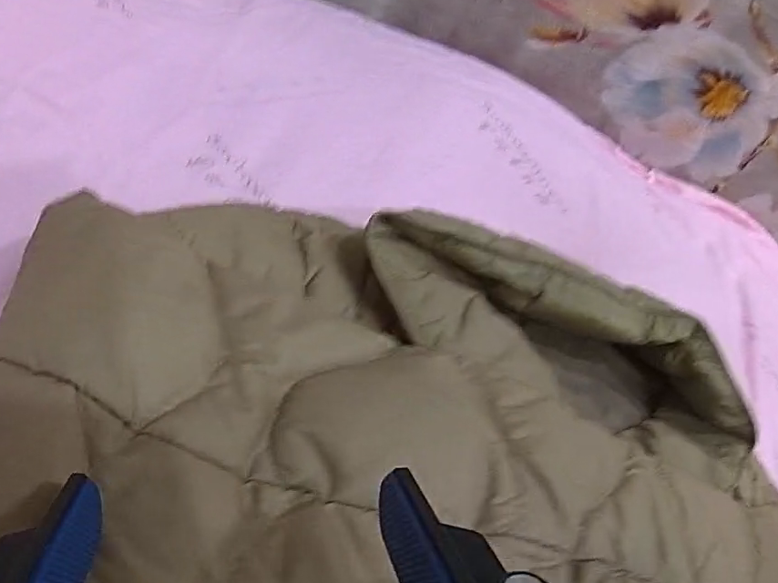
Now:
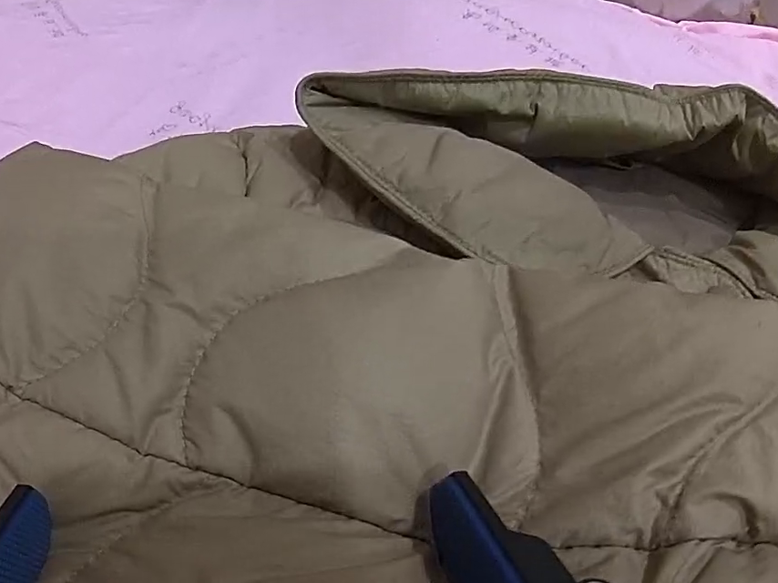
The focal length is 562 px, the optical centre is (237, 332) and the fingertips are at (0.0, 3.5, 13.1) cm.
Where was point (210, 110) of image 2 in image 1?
[246, 155]
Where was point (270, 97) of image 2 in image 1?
[302, 158]
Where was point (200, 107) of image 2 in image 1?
[237, 148]
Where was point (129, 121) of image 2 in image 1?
[167, 140]
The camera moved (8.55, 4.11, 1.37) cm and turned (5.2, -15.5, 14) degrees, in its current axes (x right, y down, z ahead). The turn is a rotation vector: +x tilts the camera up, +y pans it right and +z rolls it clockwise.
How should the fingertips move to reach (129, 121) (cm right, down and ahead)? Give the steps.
In image 1: (167, 140)
Lens distortion: small
Corrected for the turn = (167, 140) rotated by (-5.2, 15.5, -14) degrees = (281, 200)
Shift in x = 281 - 129 = 152 px
Pixels from centre = 281 - 237 = 44 px
Depth = (focal length * move right - pixels from centre * move ahead) / shift = (562 * 8.55 - 44 * 1.37) / 152 = (4805.1 - 60.28) / 152 = 4744.82 / 152 = 31.2 cm
Right of the camera ~ -6.4 cm
Down from the camera ~ -12.5 cm
Offset = (right, down, depth) - fingertips = (-6.4, -12.5, 31.2) - (0.0, 3.5, 13.1) = (-6.4, -16.0, 18.1) cm
Is that point where the fingertips would close? no
